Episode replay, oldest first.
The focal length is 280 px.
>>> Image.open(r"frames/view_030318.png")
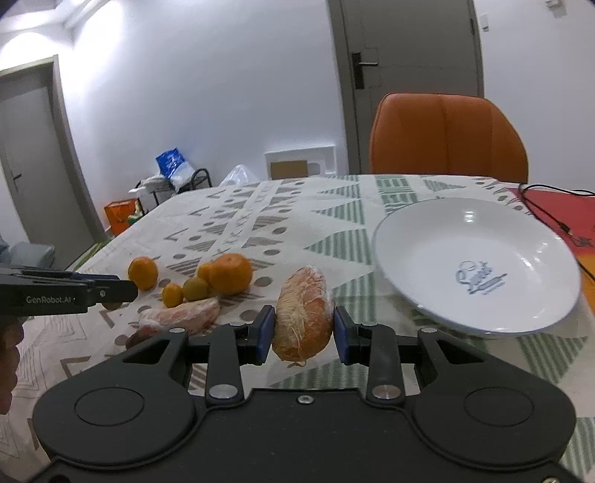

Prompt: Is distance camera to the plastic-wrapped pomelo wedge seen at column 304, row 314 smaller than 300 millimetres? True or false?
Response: true

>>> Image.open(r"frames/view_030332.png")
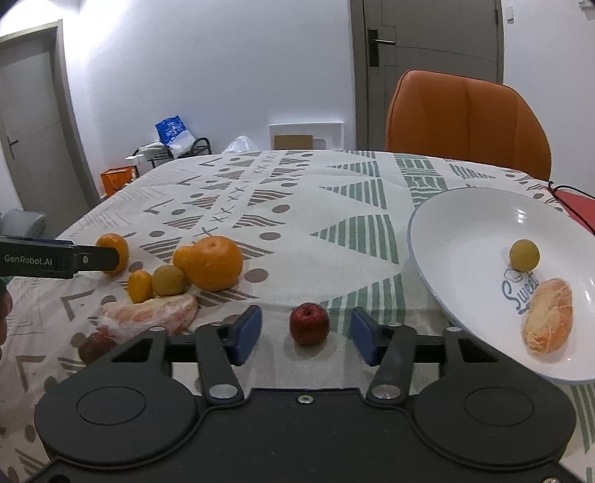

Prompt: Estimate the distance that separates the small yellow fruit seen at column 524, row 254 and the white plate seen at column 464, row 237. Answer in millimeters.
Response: 57 millimetres

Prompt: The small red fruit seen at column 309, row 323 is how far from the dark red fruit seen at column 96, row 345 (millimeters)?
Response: 144 millimetres

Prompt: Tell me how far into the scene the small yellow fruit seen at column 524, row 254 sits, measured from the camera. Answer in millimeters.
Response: 171 millimetres

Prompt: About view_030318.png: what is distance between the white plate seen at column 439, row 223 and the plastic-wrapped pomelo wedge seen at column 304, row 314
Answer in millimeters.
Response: 229 millimetres

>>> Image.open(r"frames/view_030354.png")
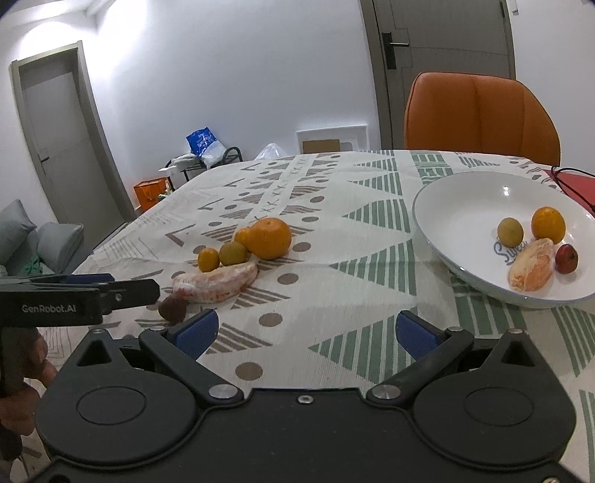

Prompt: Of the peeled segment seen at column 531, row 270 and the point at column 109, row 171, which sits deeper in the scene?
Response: the point at column 109, row 171

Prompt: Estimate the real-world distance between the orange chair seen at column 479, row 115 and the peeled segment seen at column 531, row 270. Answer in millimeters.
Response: 662 millimetres

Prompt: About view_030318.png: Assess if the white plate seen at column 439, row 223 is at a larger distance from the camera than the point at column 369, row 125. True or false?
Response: false

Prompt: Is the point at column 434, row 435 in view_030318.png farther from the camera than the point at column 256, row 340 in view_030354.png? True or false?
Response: false

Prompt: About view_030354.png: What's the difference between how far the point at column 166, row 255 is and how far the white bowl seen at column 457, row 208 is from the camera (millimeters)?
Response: 58 millimetres

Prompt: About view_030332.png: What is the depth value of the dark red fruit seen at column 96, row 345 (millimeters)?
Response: 137 millimetres

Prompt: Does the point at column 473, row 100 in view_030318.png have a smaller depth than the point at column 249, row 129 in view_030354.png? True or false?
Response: true

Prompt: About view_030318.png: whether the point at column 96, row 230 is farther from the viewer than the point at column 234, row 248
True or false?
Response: true

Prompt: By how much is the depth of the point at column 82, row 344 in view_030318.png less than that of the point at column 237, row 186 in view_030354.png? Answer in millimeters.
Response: 257 millimetres

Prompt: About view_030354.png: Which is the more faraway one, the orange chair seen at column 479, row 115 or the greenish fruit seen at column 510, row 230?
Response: the orange chair

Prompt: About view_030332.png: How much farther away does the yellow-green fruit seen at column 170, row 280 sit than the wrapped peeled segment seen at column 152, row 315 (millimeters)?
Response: 32 millimetres

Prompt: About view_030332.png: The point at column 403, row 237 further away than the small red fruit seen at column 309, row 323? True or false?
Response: true

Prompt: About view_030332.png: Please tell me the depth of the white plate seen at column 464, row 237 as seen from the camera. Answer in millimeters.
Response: 211 millimetres

